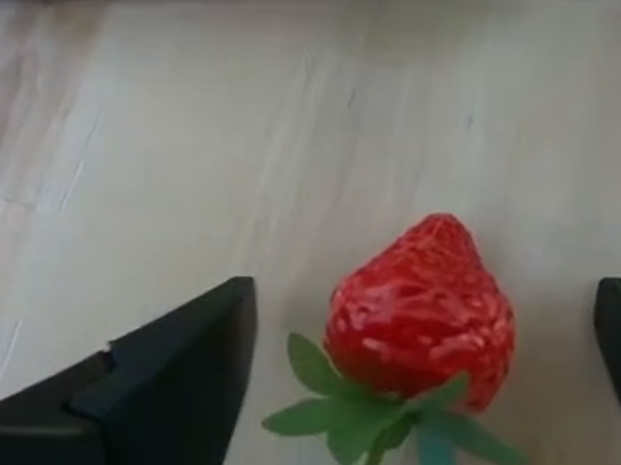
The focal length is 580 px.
To grasp the strawberry seen at column 419, row 327, the gripper must open about 2.6 cm.
The camera sees the strawberry seen at column 419, row 327 at a depth of 8.7 cm.
